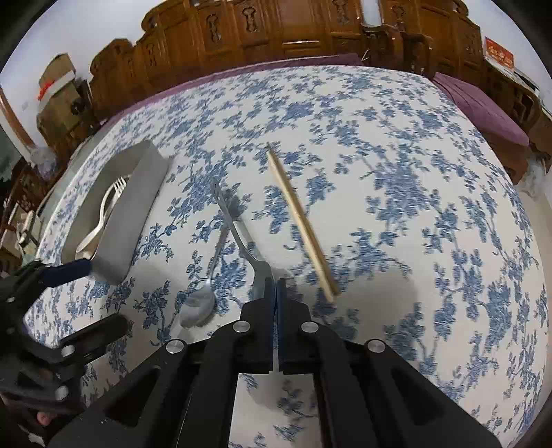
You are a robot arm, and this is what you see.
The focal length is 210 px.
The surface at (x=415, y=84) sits 13.0 inches from the camera.
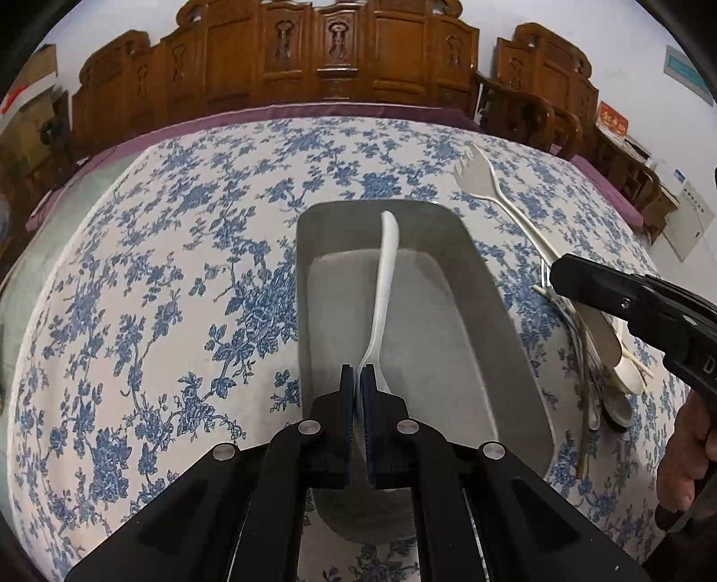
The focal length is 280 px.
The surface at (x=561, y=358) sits 7.5 inches from the camera.
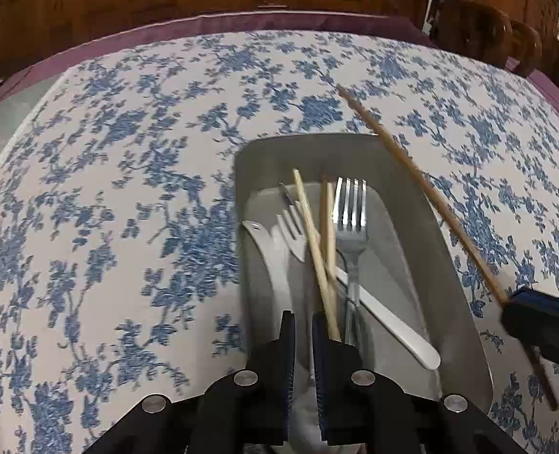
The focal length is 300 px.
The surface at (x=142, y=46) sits 17.7 inches from the camera.
